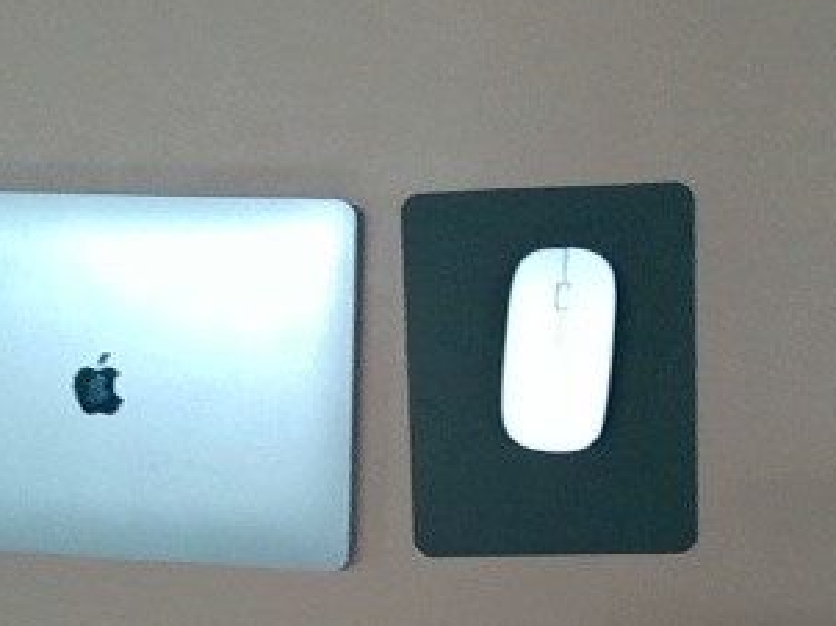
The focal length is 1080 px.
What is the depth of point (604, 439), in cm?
61.4
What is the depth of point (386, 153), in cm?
60.4
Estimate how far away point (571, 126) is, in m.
0.59
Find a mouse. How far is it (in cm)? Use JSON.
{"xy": [563, 289], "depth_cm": 59.1}
